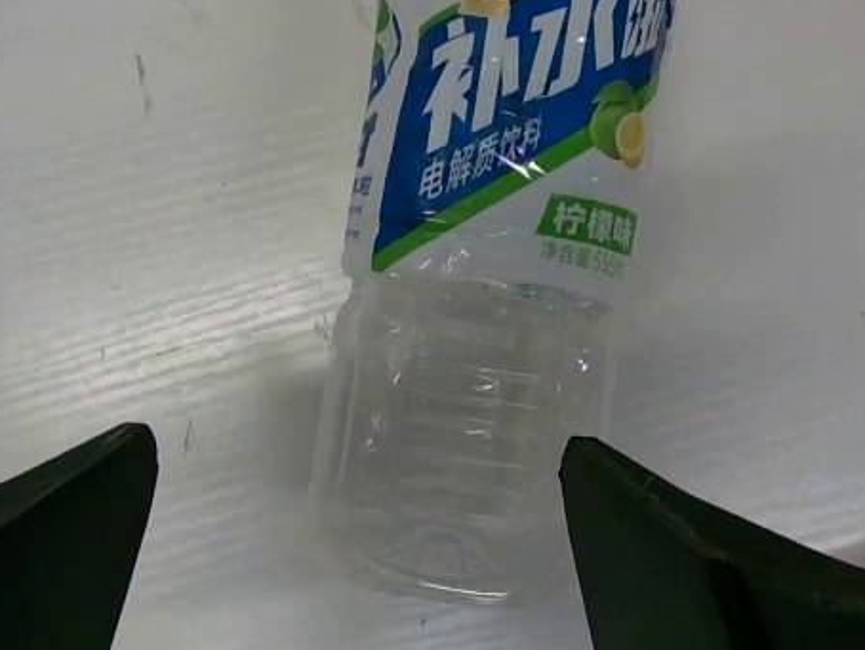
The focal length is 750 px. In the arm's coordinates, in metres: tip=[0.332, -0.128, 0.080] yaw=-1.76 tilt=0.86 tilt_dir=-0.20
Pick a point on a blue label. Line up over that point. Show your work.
Blue label: at (502, 92)
Spot straight below the gripper: (362, 420)
Error right in the picture ≈ 0.029 m
Error up in the picture ≈ 0.072 m
Picture right, in the arm's axes = (cos(yaw), sin(yaw)) = (cos(-1.76), sin(-1.76)) = (-0.188, -0.982)
Picture up, in the arm's axes = (-sin(yaw), cos(yaw)) = (0.982, -0.188)
Move = error right × picture right + error up × picture up = 0.029 × (-0.188, -0.982) + 0.072 × (0.982, -0.188) = (0.065, -0.042) m
Target = tip + move = (0.332, -0.128) + (0.065, -0.042) = (0.397, -0.170) m
Length of the move = √(0.065² + (-0.042)²) = 0.077 m
Lined up before moving (within 0.02 m)? 0.077 ≥ 0.02, so no
